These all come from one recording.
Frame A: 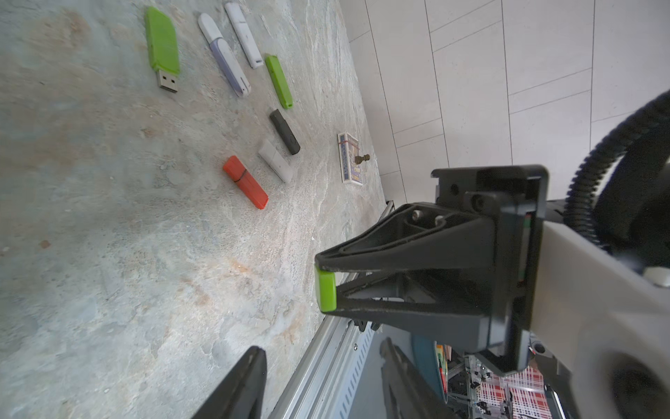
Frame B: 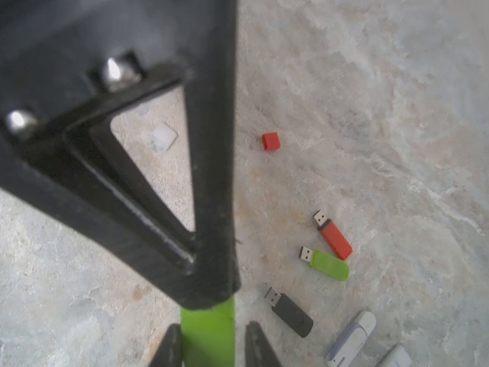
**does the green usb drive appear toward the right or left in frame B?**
right

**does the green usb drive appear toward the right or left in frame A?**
left

